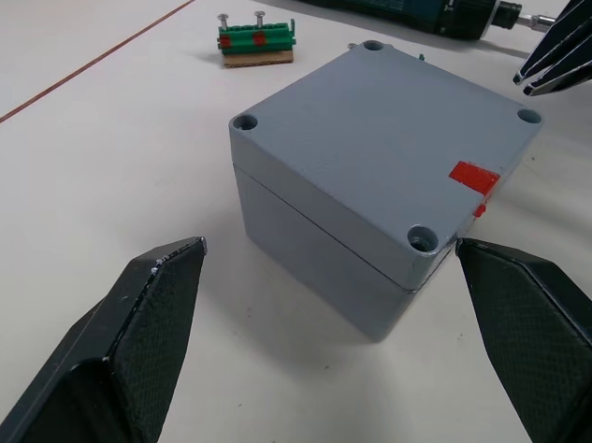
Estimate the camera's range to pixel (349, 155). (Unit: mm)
109 mm

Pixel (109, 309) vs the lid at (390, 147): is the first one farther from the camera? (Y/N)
N

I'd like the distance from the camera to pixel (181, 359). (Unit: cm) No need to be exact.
8 cm

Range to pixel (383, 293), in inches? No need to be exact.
4 in

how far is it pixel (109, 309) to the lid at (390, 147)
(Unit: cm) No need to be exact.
9 cm

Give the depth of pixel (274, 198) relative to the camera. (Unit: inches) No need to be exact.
5 in

